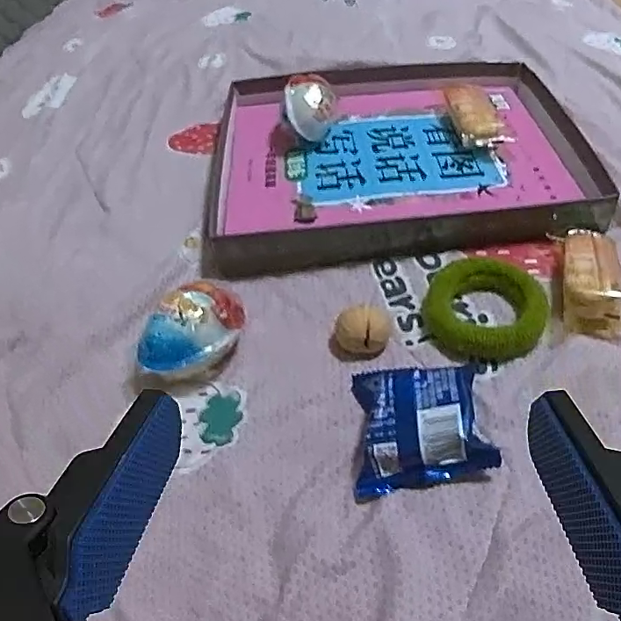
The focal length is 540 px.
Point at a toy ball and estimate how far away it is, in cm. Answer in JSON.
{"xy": [194, 326], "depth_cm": 29.0}
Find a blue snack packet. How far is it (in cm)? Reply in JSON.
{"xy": [419, 441], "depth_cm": 25.1}
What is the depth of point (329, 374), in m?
0.312
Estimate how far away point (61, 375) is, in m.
0.303
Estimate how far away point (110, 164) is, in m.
0.468
